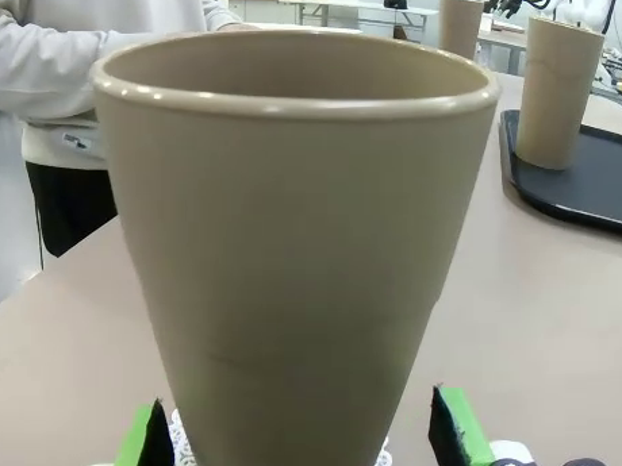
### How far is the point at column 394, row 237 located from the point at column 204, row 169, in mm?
Roughly 34 millimeters

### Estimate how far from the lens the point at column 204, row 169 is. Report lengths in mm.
Roughly 73 millimeters

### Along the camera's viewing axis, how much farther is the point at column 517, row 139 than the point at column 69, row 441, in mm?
Roughly 334 millimeters

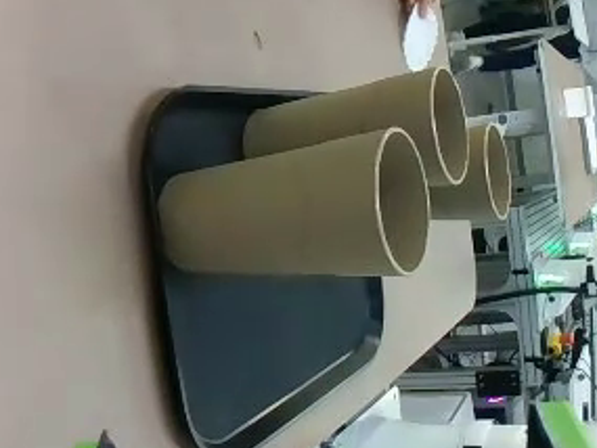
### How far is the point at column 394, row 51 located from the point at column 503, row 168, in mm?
Roughly 282 millimeters

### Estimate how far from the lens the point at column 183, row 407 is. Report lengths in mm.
Roughly 474 millimeters

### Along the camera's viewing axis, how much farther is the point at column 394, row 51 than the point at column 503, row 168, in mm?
Roughly 221 millimeters

